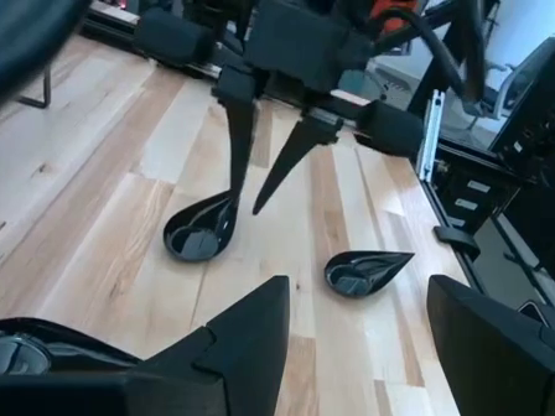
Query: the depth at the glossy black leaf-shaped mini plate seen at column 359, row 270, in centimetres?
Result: 36 cm
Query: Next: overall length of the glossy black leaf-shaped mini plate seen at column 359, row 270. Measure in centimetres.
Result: 6 cm
